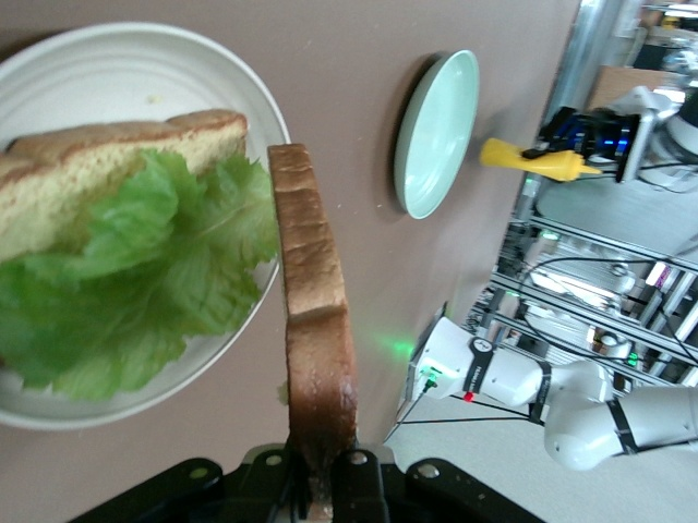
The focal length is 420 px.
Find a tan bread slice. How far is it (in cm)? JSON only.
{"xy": [321, 360], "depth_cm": 10.9}
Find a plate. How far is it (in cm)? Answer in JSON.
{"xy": [442, 108], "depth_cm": 51.9}
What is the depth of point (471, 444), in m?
1.071
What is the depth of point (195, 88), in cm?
21.9
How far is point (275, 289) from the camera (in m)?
0.361
